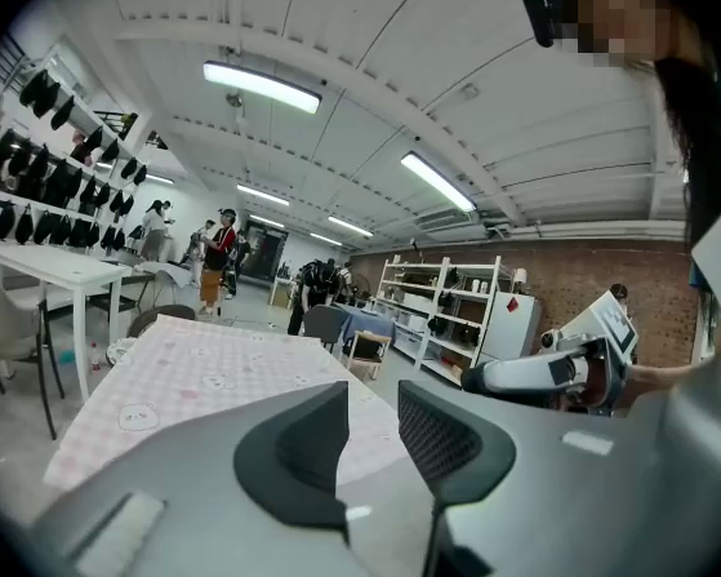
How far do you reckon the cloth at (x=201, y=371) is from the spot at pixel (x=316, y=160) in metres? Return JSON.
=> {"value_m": 3.35}
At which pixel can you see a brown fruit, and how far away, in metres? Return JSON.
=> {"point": null, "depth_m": null}
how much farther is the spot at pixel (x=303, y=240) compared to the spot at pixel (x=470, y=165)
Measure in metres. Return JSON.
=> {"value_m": 3.48}
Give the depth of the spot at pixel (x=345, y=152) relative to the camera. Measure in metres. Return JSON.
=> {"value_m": 2.49}
